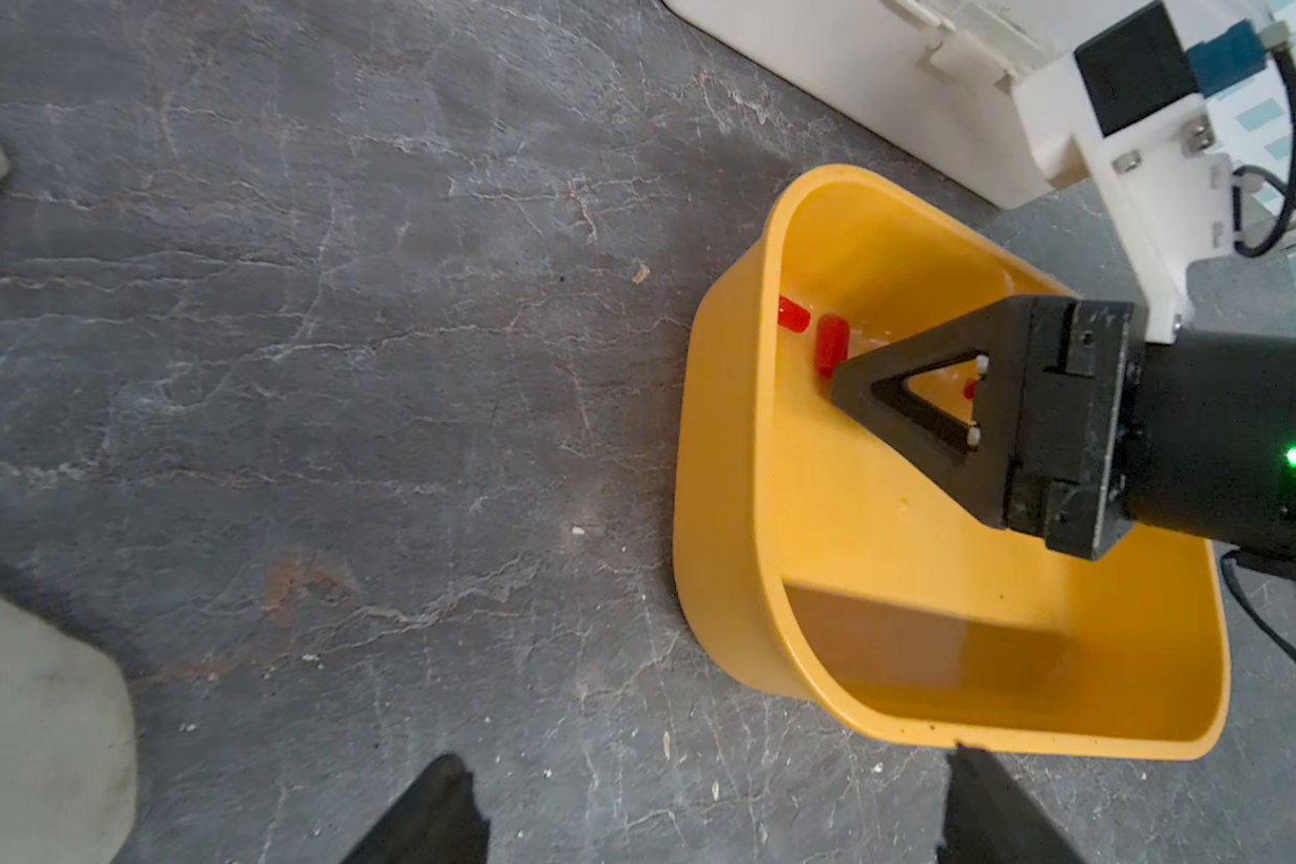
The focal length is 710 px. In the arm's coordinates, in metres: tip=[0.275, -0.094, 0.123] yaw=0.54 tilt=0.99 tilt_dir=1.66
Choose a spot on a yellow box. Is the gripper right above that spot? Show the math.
Yellow box: at (862, 602)
Spot straight below the gripper: (460, 753)
Gap right in the picture ≈ 0.144 m
Gap up in the picture ≈ 0.044 m
Picture right, in the arm's axes = (cos(yaw), sin(yaw)) = (cos(0.54), sin(0.54)) = (0.858, 0.514)
Picture up, in the arm's axes = (-sin(yaw), cos(yaw)) = (-0.514, 0.858)
Move = gap right × picture right + gap up × picture up = 0.144 × (0.858, 0.514) + 0.044 × (-0.514, 0.858) = (0.101, 0.112) m
Goal = tip + move = (0.275, -0.094) + (0.101, 0.112) = (0.376, 0.018) m
Length of the move = √(0.101² + 0.112²) = 0.151 m
Lined up (within 0.02 m)? 0.151 ≥ 0.02, so no
